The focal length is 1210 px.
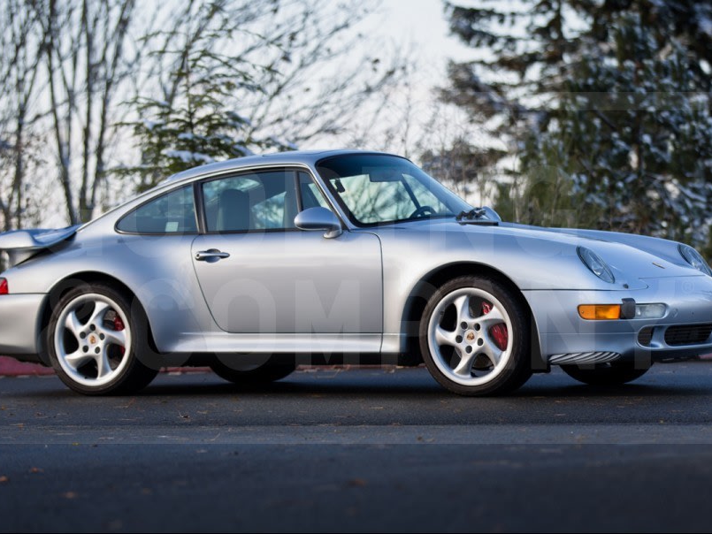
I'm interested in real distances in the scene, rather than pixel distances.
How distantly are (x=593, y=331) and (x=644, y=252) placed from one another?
2.55 ft

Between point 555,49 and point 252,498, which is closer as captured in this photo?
point 252,498

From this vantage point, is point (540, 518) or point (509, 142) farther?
point (509, 142)

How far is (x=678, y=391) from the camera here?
705 centimetres

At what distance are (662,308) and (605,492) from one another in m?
3.06

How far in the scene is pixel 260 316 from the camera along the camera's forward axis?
710 cm

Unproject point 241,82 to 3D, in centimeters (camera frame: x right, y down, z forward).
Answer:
(-135, -216, 1415)

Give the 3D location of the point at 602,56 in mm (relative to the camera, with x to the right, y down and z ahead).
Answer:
(5826, -4980, 28471)

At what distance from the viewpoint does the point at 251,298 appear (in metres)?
7.14

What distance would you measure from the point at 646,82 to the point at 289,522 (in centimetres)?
2126

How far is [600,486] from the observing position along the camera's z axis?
3.52 m

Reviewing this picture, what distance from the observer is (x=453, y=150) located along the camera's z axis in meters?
14.8

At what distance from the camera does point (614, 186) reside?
75.3ft

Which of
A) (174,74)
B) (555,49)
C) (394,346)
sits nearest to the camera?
(394,346)

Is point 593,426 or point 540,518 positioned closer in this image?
point 540,518

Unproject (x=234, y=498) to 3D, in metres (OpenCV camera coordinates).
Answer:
(-0.36, 0.69, 3.61)

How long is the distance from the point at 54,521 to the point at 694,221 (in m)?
21.3

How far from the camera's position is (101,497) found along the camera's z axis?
376 cm

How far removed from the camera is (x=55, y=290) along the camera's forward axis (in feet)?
25.4

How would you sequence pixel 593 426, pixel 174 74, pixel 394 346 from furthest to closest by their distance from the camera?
1. pixel 174 74
2. pixel 394 346
3. pixel 593 426

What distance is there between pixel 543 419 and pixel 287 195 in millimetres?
2349

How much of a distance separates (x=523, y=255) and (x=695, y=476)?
2836mm

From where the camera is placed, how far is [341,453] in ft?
14.6
